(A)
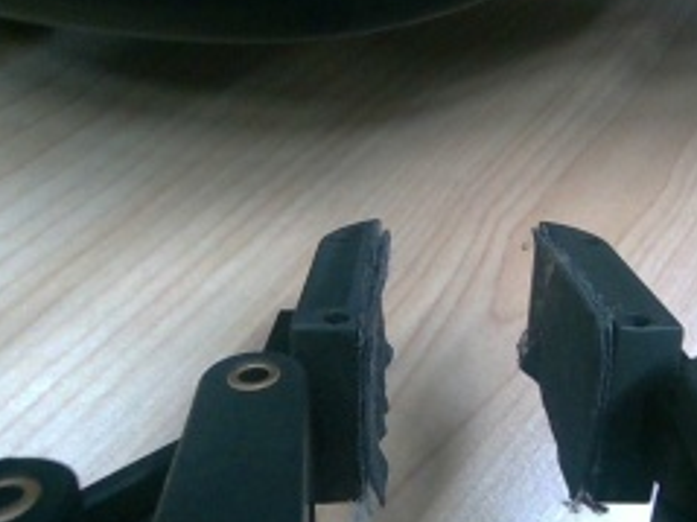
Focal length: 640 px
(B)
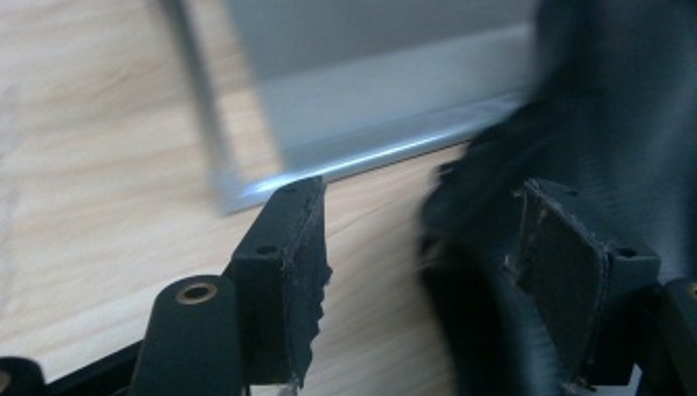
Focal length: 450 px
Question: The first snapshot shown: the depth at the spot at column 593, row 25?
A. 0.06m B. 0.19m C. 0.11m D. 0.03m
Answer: B. 0.19m

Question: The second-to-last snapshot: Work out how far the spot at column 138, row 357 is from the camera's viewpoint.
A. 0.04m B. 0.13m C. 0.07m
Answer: B. 0.13m

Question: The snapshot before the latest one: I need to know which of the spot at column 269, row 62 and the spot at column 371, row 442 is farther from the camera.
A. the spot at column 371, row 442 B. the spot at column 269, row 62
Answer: B. the spot at column 269, row 62

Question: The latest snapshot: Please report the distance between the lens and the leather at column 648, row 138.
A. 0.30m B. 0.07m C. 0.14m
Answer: C. 0.14m

